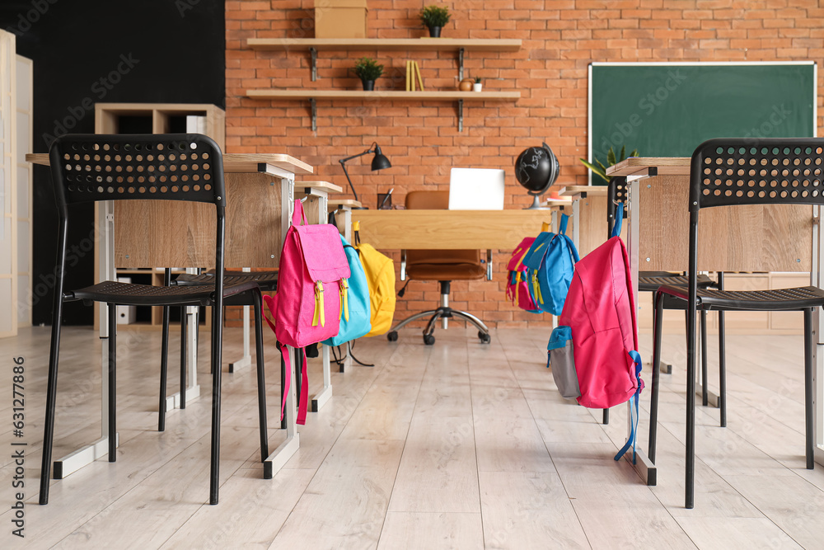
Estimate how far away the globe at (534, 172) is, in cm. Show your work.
Endpoints: (536, 146), (536, 209)
Actual span ~ 33.0 cm
Span in the image = 209 - 146 = 63 px
Focal length ~ 630 px
Depth = focal length * actual span / span in the image = 630 * 33.0 / 63 = 330.0 cm
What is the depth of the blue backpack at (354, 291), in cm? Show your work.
Endpoints: (343, 236), (323, 344)
Actual span ~ 34.9 cm
Span in the image = sqrt((343 - 323)**2 + (344 - 236)**2) = 110 px
Depth = focal length * actual span / span in the image = 630 * 34.9 / 110 = 199.9 cm
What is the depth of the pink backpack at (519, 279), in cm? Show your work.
Endpoints: (528, 237), (534, 312)
Actual span ~ 32.2 cm
Span in the image = sqrt((534 - 528)**2 + (312 - 237)**2) = 75 px
Depth = focal length * actual span / span in the image = 630 * 32.2 / 75 = 270.5 cm
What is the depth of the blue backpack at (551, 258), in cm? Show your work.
Endpoints: (566, 214), (533, 311)
Actual span ~ 39.8 cm
Span in the image = sqrt((566 - 533)**2 + (311 - 214)**2) = 102 px
Depth = focal length * actual span / span in the image = 630 * 39.8 / 102 = 245.8 cm
